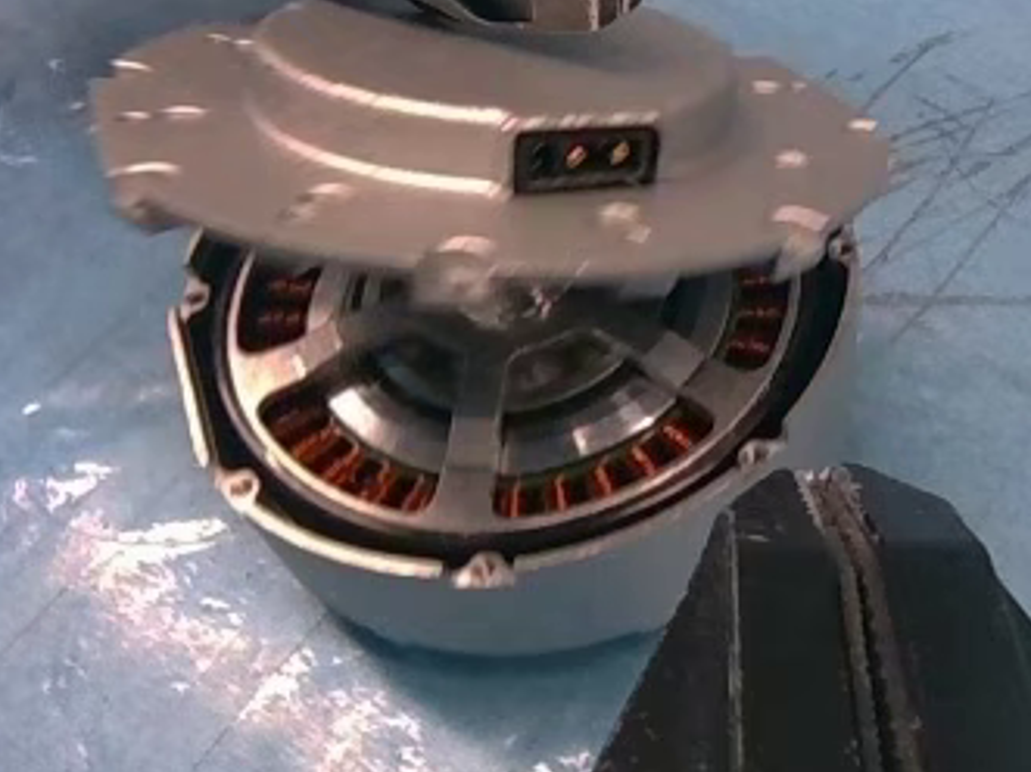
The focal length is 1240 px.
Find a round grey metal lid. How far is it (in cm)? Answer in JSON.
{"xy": [487, 135], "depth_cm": 12.6}
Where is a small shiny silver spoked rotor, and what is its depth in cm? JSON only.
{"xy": [506, 437], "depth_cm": 15.5}
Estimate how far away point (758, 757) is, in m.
0.066
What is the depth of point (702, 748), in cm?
6.9
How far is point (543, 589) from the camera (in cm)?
14.7
